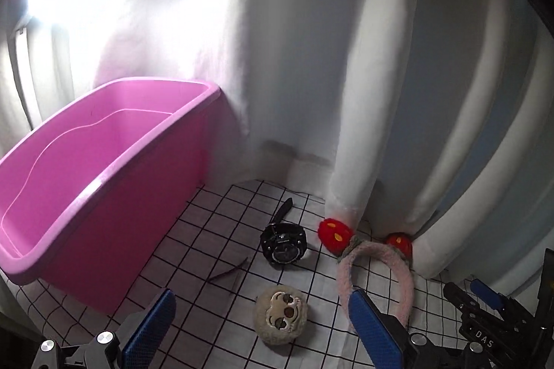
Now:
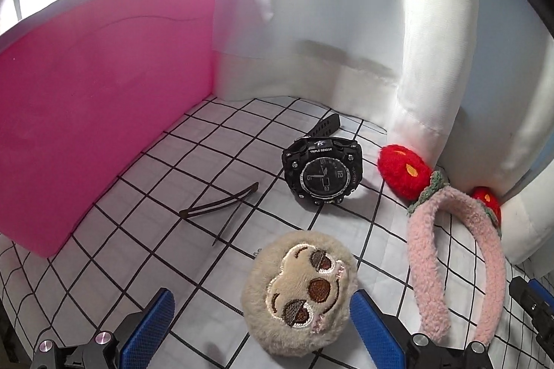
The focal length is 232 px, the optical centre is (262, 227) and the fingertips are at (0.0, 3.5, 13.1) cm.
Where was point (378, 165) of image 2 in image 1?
[318, 233]
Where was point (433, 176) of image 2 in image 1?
[352, 239]
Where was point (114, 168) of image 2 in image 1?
[148, 248]
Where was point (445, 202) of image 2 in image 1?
[362, 252]
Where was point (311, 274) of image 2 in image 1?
[284, 305]
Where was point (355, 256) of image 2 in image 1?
[305, 292]
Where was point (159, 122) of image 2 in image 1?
[173, 212]
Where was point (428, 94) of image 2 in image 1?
[350, 187]
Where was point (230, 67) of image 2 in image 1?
[215, 165]
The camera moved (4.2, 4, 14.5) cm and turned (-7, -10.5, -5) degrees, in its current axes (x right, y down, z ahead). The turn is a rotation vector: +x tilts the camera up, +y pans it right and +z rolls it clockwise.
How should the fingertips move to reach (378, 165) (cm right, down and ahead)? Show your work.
Same point in image 1: (318, 233)
Lens distortion: too large to triangulate
Depth ≈ 21.1 cm
Right of the camera ≈ 12.0 cm
Down from the camera ≈ -6.4 cm
Offset = (right, down, depth) - fingertips = (12.0, -6.4, 21.1) - (0.0, 3.5, 13.1) = (12.0, -9.9, 8.0) cm
Would closing now pinch that exact spot? no
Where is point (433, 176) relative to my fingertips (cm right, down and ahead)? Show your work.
Same point in image 1: (352, 239)
Lens distortion: too large to triangulate
Depth ≈ 16.4 cm
Right of the camera ≈ 15.5 cm
Down from the camera ≈ -4.7 cm
Offset = (right, down, depth) - fingertips = (15.5, -4.7, 16.4) - (0.0, 3.5, 13.1) = (15.5, -8.2, 3.3) cm
Would closing now pinch that exact spot? no
